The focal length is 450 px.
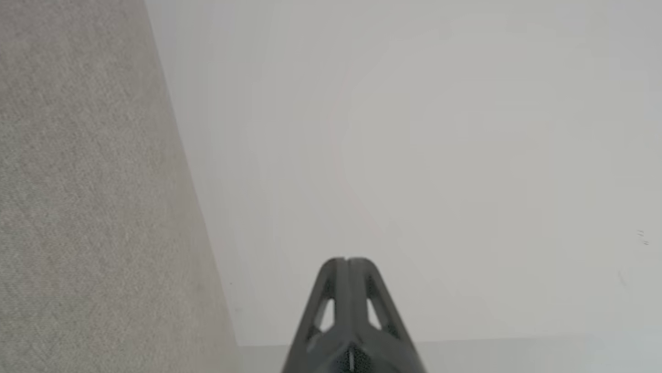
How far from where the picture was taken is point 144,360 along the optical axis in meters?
0.31

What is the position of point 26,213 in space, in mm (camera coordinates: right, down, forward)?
(-138, 12, 204)

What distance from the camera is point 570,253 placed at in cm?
66.4

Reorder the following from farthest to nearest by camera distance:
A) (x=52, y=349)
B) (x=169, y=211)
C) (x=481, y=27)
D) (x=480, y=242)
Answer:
(x=480, y=242)
(x=481, y=27)
(x=169, y=211)
(x=52, y=349)

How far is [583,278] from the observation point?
2.255 ft

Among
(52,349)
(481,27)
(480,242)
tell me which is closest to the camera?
(52,349)

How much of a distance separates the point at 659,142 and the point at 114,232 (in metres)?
0.61

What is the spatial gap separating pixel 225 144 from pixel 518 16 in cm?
40.6

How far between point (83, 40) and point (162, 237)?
0.15m

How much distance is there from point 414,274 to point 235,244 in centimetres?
29.8

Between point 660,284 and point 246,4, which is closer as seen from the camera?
point 246,4

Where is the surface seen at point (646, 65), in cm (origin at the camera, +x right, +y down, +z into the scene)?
(36.0, -13.9, 49.2)

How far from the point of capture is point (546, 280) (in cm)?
69.5

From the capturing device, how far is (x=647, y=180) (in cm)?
57.6

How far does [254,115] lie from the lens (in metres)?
0.61

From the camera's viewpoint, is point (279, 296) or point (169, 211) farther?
point (279, 296)

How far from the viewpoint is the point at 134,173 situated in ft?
1.02

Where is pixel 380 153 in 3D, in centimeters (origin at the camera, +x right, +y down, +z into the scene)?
(6.9, -4.6, 62.0)

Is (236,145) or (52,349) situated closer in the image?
(52,349)

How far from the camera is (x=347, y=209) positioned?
67.8 cm

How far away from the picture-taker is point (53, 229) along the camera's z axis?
22.1 cm

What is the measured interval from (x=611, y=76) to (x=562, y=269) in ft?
1.03

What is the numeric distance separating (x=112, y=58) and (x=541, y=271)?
65.3cm
